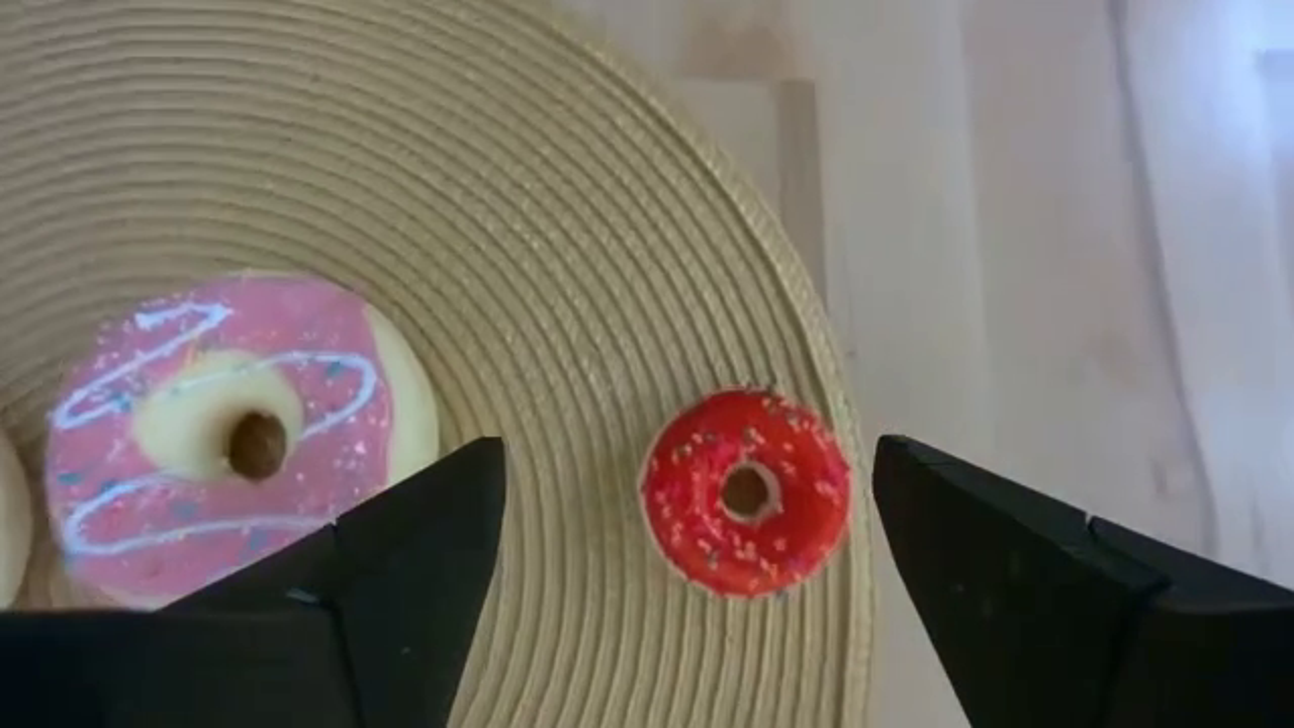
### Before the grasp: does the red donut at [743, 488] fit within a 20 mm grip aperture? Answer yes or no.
No.

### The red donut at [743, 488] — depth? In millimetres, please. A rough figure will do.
157

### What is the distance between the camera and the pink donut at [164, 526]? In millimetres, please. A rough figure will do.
136

